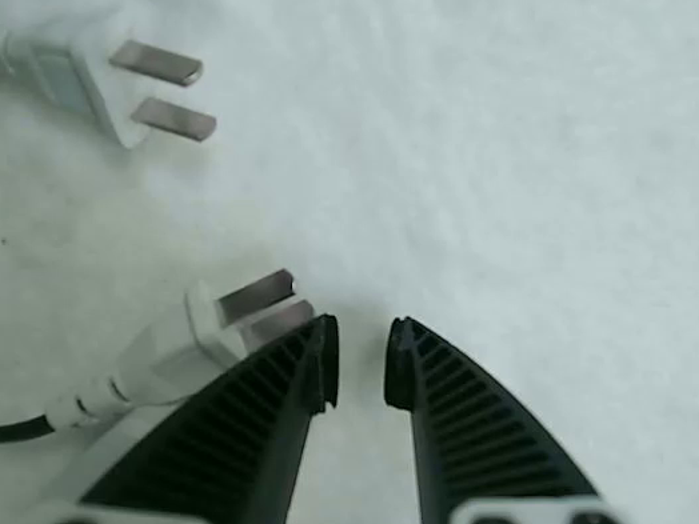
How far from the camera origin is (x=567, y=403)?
0.504 ft

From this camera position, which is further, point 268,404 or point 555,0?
point 555,0

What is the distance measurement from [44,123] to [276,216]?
0.059 meters

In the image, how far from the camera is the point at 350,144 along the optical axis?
5.72 inches

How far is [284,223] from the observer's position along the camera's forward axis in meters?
0.149

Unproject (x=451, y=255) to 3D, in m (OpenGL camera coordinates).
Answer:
(0.026, 0.002, -0.150)

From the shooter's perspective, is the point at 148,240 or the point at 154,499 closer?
the point at 154,499

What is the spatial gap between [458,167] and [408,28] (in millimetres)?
35

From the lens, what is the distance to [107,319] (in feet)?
0.502

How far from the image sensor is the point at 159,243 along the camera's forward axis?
150 mm

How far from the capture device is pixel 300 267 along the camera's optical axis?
0.150 m

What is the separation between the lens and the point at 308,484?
0.157 metres

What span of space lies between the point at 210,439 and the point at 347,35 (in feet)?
0.320

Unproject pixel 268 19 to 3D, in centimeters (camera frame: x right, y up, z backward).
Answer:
(-1.9, 5.7, -14.3)

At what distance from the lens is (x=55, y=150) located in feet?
0.485

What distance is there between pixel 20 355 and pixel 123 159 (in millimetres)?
56

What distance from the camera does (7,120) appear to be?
14.7 cm

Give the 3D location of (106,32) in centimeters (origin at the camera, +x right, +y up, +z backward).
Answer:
(-5.1, 4.8, -12.9)

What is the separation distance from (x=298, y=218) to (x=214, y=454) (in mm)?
71

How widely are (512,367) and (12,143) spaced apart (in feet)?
0.441

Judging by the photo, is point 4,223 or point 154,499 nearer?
point 154,499
